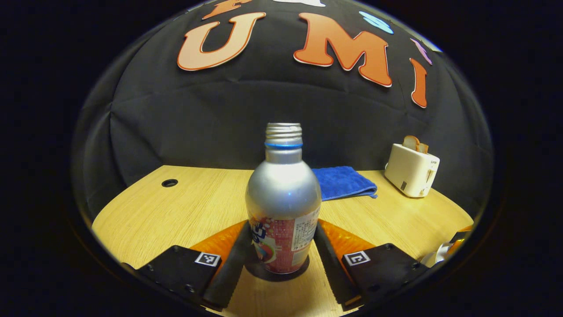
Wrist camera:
In camera coordinates, the spot at pixel (382, 135) has a depth of 390 mm.
The estimated depth of the counter seen at (184, 211) from the camera is 206 mm.
The image puts the spot at pixel (174, 211) at a depth of 198 mm.
From where the picture was taken, the spot at pixel (387, 181) is about 379 mm away.
As the crow flies, the counter seen at (184, 211) to the spot at pixel (174, 211) is 24 mm.
